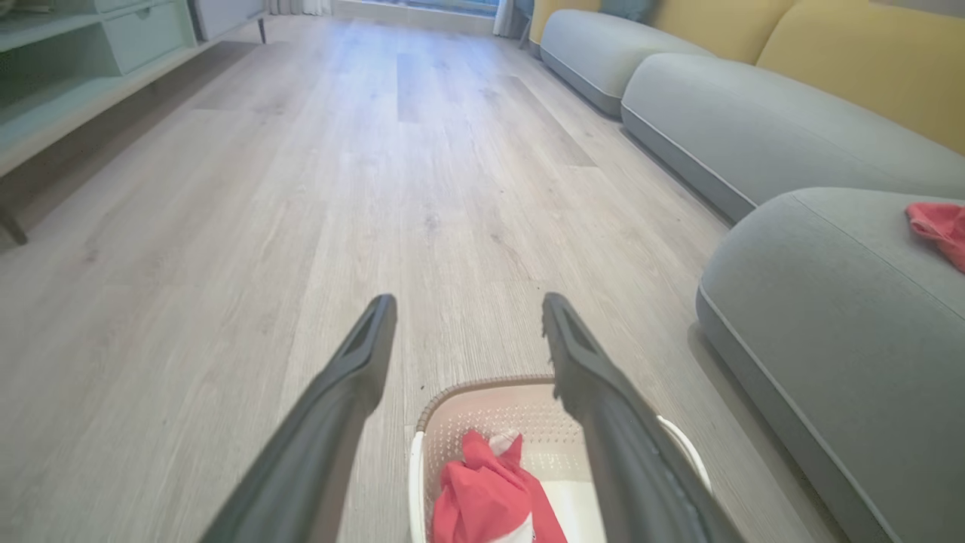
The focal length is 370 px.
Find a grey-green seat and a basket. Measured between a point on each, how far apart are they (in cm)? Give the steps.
Grey-green seat: at (832, 292), depth: about 48.7 cm
Basket: at (497, 406), depth: about 48.7 cm
Offset in the image plane: about 48.7 cm
Depth offset = 48.7 - 48.7 = 0.0 cm
Distance = sqrt(offset in the image plane^2 + depth offset^2) = sqrt(48.7^2 + 0.0^2) = 48.7 cm
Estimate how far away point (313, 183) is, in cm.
104.8
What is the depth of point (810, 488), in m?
0.554
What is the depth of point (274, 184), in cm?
101.9
